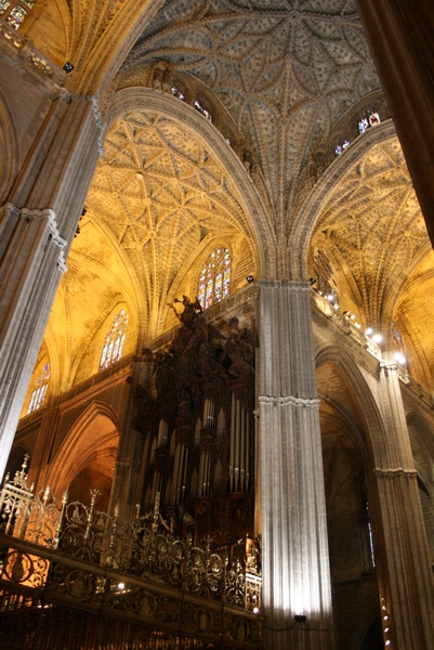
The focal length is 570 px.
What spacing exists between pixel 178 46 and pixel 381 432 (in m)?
12.3

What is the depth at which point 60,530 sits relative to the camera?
8.13 m

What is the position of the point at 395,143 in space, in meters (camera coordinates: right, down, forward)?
(5.38, -5.46, 17.22)

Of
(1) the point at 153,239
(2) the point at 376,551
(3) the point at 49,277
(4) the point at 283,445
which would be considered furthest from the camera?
(1) the point at 153,239

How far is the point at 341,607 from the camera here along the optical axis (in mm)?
18750

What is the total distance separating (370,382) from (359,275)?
182 inches

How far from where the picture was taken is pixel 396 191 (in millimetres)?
18703

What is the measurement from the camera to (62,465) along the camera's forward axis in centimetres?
1930

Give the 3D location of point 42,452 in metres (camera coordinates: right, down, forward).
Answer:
(-6.09, 4.45, 19.98)

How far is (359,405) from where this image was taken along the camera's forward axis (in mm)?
17141

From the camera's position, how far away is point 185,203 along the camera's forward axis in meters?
18.9

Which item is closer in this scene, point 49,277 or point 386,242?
point 49,277

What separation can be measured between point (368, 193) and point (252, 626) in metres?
13.6

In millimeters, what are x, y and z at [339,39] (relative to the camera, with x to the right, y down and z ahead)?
(3500, -8161, 16359)

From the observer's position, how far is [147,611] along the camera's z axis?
8.67 metres

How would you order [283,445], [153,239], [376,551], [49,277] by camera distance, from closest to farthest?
1. [49,277]
2. [283,445]
3. [376,551]
4. [153,239]

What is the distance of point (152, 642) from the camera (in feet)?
28.3

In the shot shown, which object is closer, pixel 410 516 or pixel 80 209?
pixel 80 209

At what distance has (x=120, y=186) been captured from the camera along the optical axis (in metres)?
18.4

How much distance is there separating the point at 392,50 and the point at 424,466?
17931 mm

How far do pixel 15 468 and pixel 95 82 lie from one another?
15.5 meters

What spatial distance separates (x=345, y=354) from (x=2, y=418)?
11342 mm

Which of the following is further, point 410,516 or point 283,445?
point 410,516
